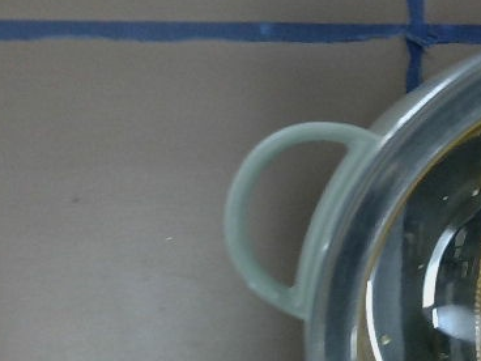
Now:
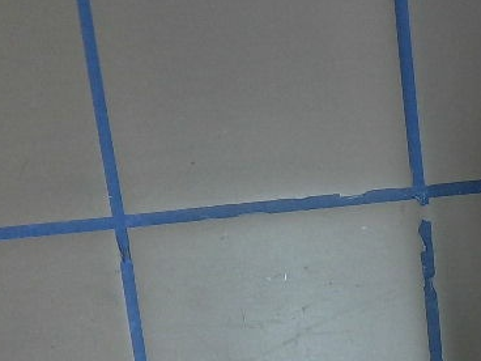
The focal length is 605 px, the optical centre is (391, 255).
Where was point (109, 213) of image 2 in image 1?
out of view
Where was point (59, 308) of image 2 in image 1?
out of view
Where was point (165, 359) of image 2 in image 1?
out of view
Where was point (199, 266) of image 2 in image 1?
out of view
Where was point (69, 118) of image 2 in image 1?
out of view
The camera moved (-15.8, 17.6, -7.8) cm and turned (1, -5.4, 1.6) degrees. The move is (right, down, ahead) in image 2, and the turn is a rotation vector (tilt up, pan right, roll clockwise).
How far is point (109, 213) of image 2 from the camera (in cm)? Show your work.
In image 1: out of view, so can't triangulate
Depth by eye ≈ 48.3 cm
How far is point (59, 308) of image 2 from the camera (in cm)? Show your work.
In image 1: out of view, so can't triangulate
Depth by eye ≈ 49.5 cm
